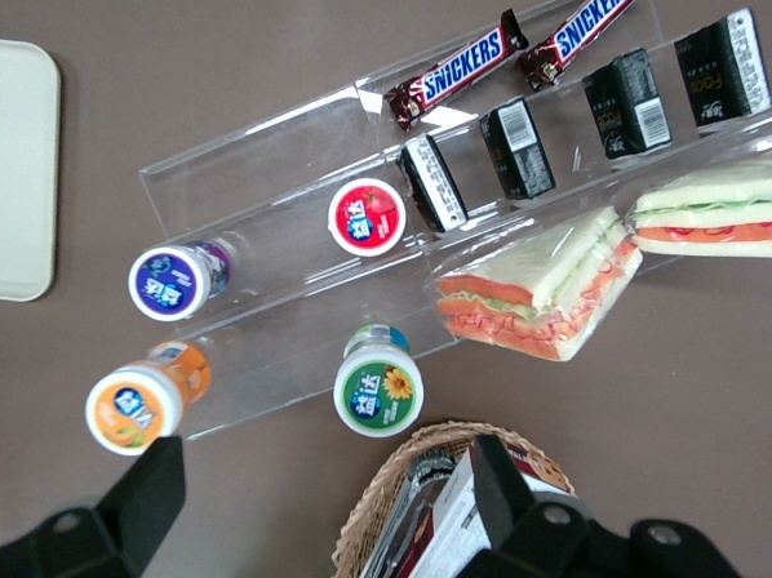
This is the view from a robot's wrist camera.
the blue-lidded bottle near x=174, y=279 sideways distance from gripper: left by 5 inches
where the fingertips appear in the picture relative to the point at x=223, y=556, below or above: above
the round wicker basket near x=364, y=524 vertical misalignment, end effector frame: down by 10 inches
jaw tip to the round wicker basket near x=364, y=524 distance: 17 inches
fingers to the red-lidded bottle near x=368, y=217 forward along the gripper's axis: 8 inches
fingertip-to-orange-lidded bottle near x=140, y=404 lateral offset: left by 5 inches
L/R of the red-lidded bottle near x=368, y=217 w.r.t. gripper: right
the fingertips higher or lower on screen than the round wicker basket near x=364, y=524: higher
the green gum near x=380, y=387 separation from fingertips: 6 inches
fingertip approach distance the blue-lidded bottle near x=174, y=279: 8 inches
